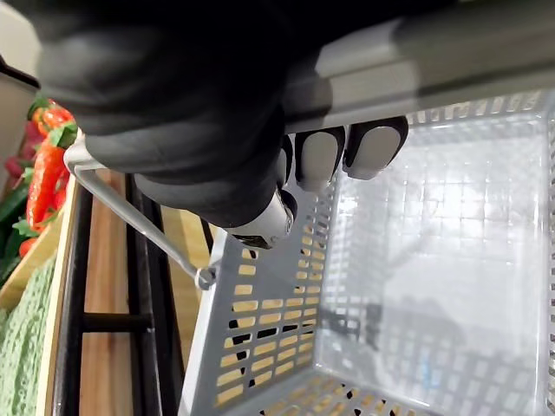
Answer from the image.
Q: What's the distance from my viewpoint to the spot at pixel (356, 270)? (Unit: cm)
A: About 30.7 centimetres.
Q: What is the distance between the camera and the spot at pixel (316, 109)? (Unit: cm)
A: About 6.7 centimetres.
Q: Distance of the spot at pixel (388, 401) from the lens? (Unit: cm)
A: About 25.3 centimetres.
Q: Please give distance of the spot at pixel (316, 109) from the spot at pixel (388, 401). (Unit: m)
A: About 0.298 metres.
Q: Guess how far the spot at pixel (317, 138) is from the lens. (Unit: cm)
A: About 8.3 centimetres.
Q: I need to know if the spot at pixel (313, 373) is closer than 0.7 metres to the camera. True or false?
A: True.
